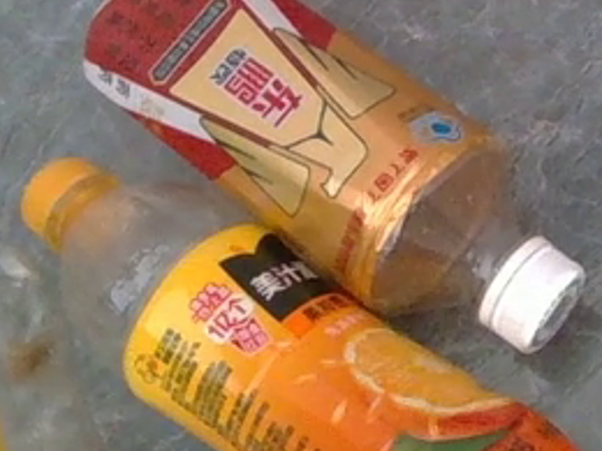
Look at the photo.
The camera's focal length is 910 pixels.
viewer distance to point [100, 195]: 313 mm
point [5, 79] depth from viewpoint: 415 mm
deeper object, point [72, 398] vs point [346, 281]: Point [72, 398]
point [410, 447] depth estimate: 231 mm
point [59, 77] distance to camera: 403 mm
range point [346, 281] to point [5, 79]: 217 mm
